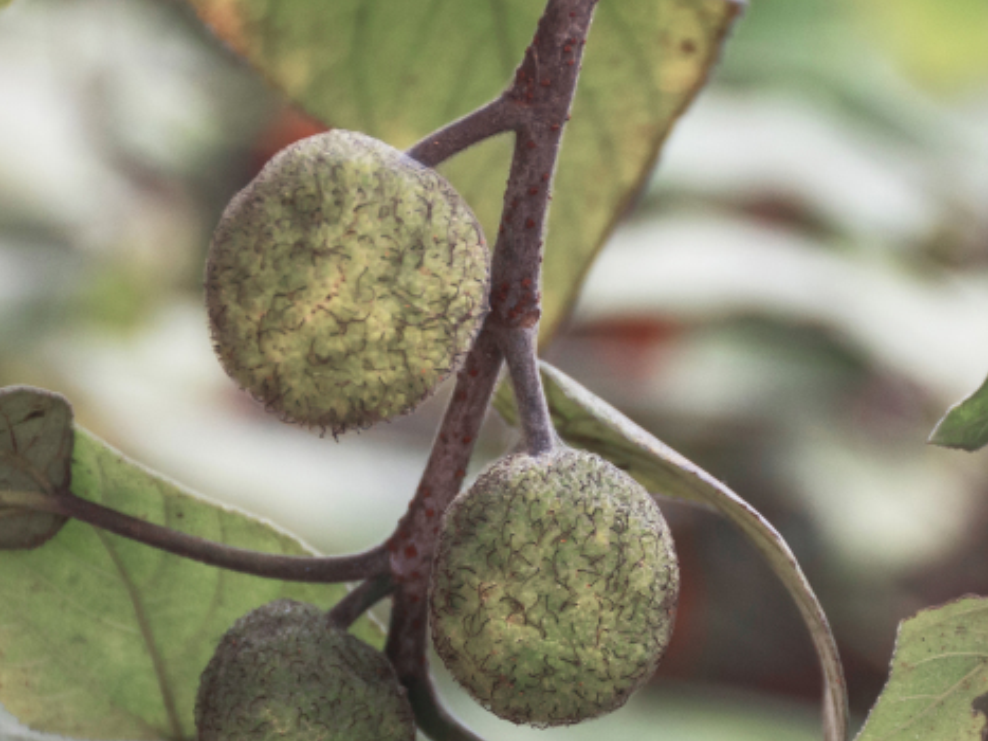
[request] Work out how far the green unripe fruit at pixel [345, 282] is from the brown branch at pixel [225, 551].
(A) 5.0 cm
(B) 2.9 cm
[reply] B
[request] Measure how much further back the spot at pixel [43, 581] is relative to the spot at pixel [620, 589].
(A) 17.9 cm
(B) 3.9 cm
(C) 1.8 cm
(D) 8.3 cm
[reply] B
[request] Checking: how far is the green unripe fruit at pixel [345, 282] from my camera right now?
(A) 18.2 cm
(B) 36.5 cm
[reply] A
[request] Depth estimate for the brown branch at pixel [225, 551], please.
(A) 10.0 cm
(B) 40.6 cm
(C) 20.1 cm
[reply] C
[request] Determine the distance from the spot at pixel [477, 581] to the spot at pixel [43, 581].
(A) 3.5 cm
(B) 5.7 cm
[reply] B
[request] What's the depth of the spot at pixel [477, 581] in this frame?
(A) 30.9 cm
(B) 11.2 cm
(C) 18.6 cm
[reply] C
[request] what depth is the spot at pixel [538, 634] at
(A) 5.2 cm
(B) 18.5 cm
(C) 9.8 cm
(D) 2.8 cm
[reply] B
